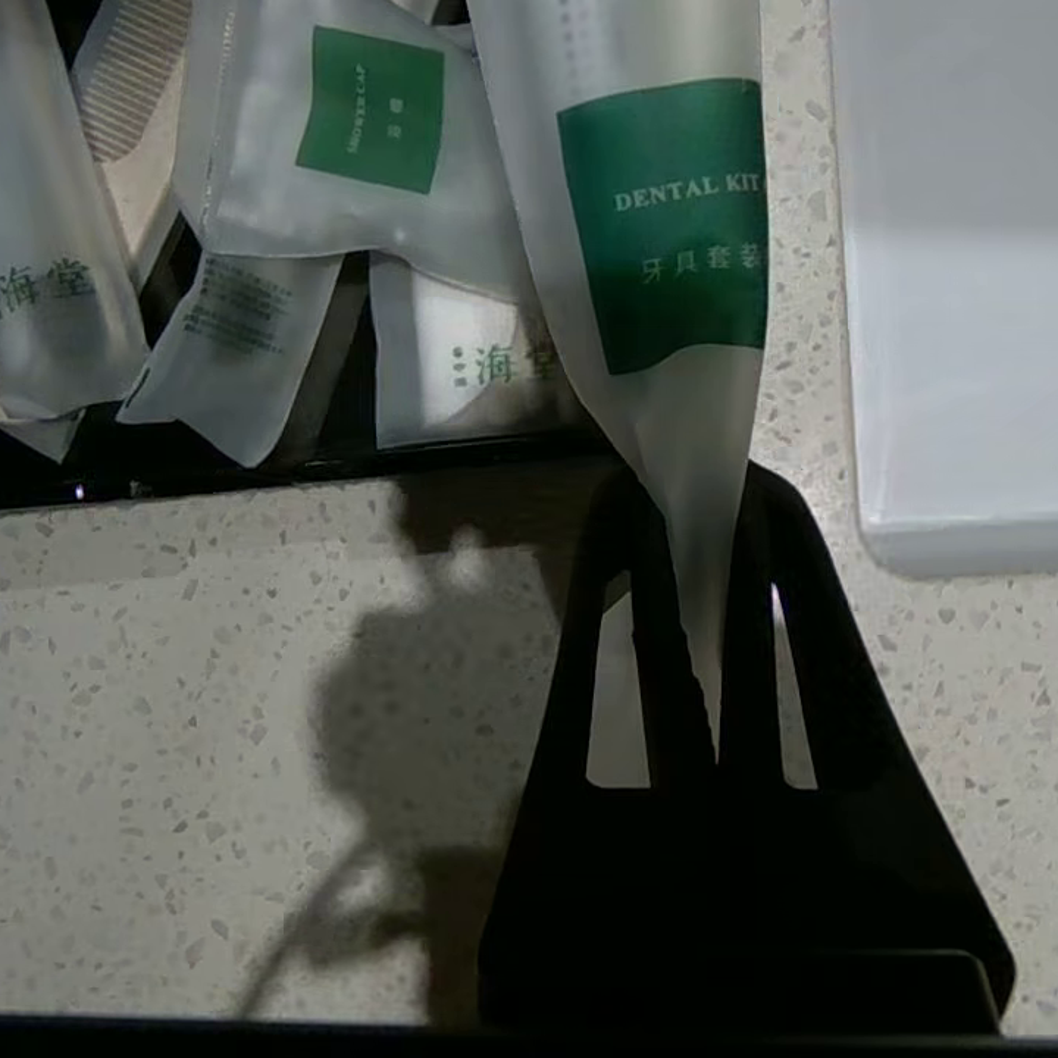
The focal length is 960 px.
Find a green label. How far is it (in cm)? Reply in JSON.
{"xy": [661, 144], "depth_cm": 10.0}
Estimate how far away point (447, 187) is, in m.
0.199
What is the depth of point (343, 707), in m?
0.243
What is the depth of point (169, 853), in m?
0.245
